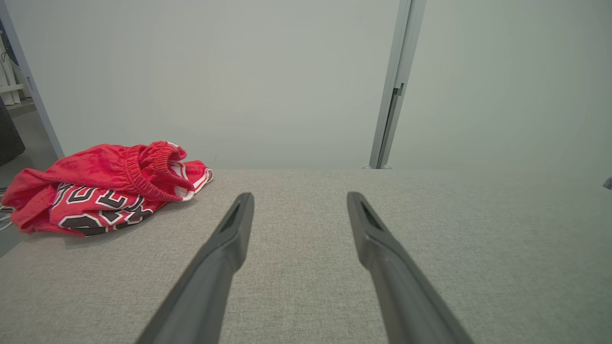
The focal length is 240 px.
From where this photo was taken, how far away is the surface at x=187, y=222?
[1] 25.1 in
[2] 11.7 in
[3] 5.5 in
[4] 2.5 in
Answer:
[2] 11.7 in
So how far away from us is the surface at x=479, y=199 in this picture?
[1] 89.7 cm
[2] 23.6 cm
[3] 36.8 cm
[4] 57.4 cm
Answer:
[3] 36.8 cm
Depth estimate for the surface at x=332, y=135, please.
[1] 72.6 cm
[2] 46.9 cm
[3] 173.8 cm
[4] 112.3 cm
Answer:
[1] 72.6 cm
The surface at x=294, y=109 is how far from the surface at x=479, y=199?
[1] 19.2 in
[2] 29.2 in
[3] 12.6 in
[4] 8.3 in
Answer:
[1] 19.2 in
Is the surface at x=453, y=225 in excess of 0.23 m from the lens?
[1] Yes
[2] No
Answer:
[1] Yes
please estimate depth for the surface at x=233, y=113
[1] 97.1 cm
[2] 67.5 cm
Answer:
[2] 67.5 cm
